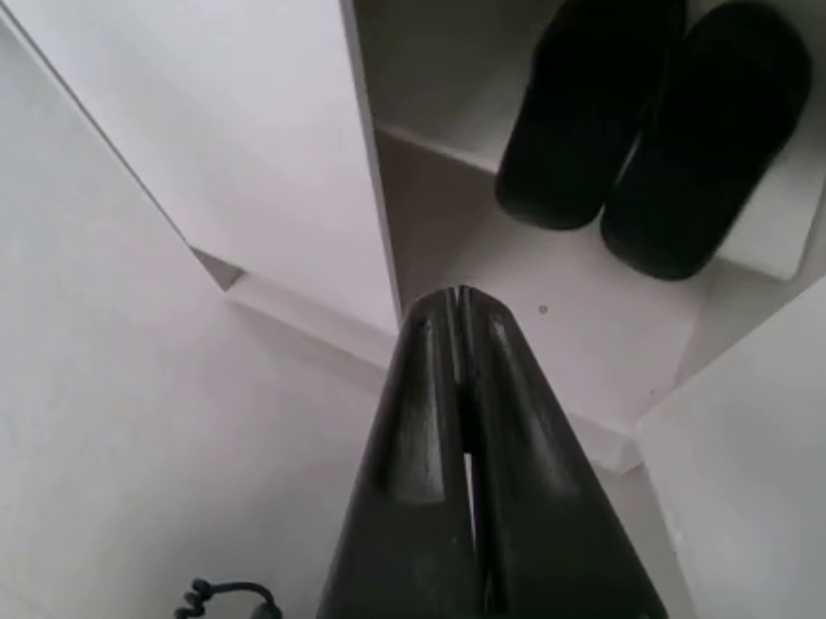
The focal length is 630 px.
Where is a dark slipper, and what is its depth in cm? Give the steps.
Location: (610, 39)
Edges: (531, 80), (639, 126)
Size in the image = sqrt((639 - 531)^2 + (126 - 80)^2) = 117 px
Physical size: about 8.7 cm
Depth = focal length * physical size / size in the image = 630 * 8.7 / 117 = 46.8 cm
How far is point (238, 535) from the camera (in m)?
0.80
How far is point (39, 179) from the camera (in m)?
1.00
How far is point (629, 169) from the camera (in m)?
0.45
